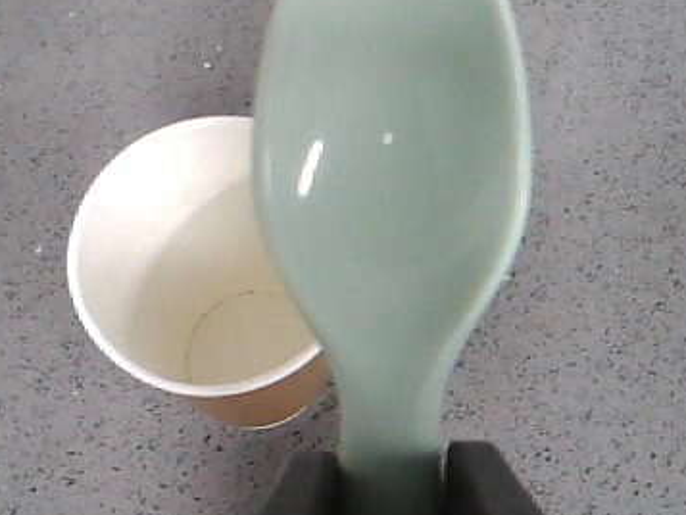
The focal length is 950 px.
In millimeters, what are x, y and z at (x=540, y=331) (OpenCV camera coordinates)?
(86, 32, 407)

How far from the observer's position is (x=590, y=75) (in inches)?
17.94

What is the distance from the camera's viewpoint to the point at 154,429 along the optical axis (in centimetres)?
39.4

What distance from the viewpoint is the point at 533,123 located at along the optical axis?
1.424 feet

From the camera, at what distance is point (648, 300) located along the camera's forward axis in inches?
16.21

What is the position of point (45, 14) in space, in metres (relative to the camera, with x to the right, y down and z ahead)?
(-0.144, -0.118, 0.470)

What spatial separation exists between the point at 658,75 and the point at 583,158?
0.198 ft

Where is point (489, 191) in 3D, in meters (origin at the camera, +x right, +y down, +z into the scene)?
(0.021, -0.009, 0.134)

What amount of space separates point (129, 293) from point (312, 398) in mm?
102

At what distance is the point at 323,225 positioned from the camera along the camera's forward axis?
0.139m

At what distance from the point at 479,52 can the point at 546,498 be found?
284 mm

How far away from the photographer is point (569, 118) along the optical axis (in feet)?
1.467

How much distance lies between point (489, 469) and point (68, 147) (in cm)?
37.3

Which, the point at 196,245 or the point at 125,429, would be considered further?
the point at 125,429

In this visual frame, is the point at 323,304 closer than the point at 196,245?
Yes

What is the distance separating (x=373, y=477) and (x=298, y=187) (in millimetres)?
44

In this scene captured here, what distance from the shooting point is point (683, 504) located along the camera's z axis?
378 millimetres

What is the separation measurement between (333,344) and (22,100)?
0.366 metres

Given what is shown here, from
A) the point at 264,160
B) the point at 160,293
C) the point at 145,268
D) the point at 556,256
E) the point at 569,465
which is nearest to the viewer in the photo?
the point at 264,160

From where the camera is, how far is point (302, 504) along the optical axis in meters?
0.098

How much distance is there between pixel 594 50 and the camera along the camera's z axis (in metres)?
0.461

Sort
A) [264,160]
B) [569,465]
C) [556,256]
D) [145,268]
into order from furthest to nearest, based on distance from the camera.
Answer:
[556,256], [569,465], [145,268], [264,160]

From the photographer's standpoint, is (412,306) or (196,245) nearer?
(412,306)
